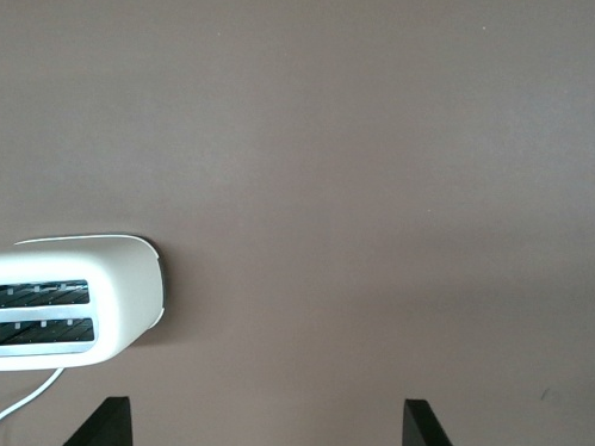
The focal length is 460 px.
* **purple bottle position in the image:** Can't see any purple bottle.
* **Euclidean distance pixel (x=135, y=317) to pixel (x=259, y=375) (centimeters):** 20.9
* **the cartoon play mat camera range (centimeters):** Cartoon play mat not found.
* **pixel (x=181, y=79) z-depth (centimeters):** 61.8
